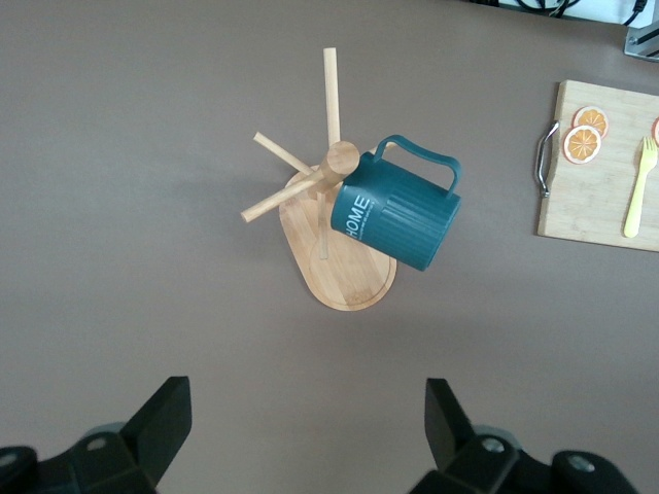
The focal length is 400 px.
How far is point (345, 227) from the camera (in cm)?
36.3
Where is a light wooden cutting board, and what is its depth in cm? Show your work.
Pixel: (584, 208)
Opposite edges: (597, 243), (619, 89)
Apparent size = sqrt((619 - 597)^2 + (243 - 89)^2) = 156 px
Physical size: about 23.9 cm
Distance = focal length * physical size / apparent size = 400 * 23.9 / 156 = 61.3 cm
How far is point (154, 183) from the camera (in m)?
0.552
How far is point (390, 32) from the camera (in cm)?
57.7
